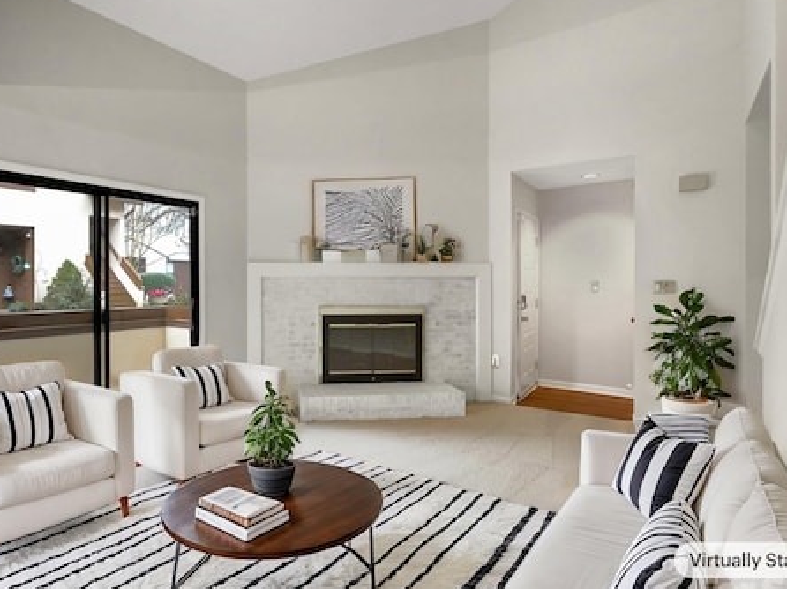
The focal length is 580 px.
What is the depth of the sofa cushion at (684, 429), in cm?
230.4
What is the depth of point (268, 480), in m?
2.301
